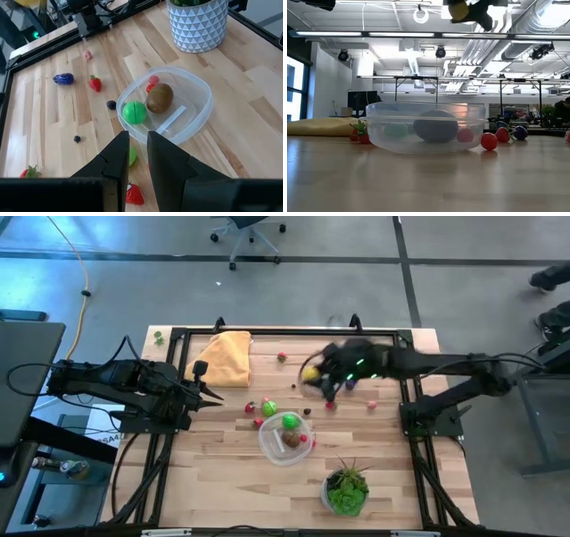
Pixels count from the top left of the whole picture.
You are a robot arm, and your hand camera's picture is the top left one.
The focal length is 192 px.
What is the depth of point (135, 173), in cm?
35.6
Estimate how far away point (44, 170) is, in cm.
42.6
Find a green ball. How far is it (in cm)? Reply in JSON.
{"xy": [134, 112], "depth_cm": 37.4}
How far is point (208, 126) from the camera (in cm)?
36.1
